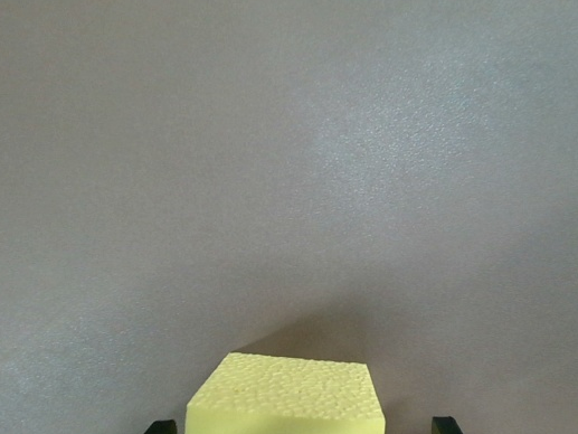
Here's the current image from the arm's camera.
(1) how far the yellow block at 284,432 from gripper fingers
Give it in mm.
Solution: about 42 millimetres
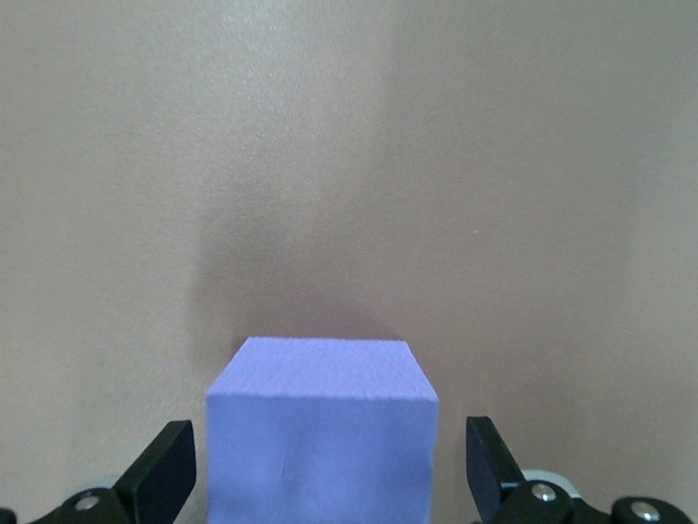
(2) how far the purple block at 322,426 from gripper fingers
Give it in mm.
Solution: about 47 millimetres
